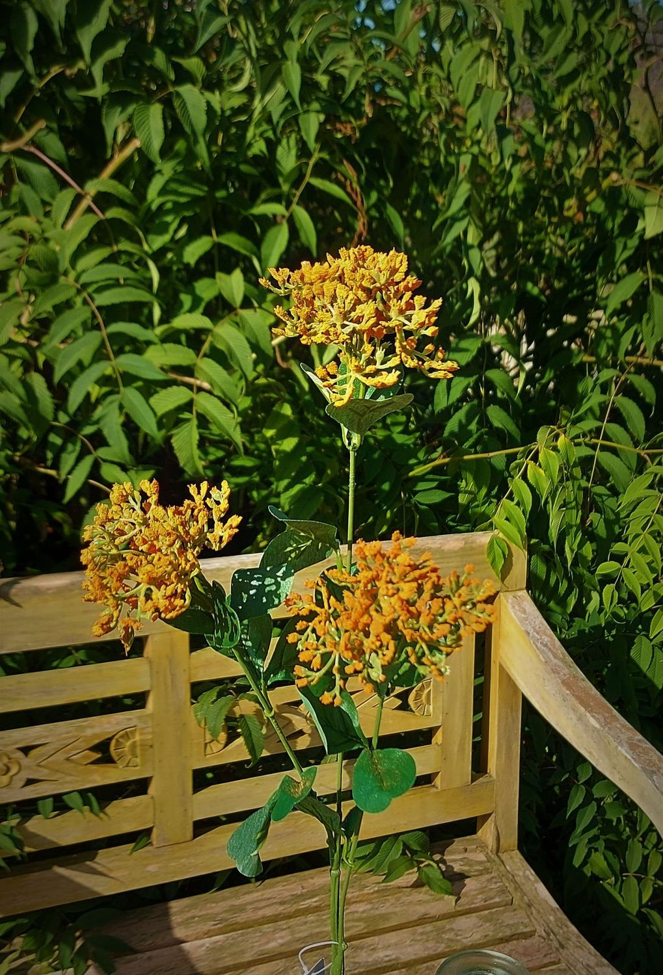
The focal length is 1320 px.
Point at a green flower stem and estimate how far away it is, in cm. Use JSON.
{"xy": [269, 713], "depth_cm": 80.5}
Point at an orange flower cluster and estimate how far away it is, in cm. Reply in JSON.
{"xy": [385, 618], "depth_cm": 68.7}
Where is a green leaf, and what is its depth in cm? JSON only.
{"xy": [274, 572], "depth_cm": 83.1}
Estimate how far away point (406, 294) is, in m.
0.776
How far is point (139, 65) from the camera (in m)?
1.129
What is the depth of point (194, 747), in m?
1.177
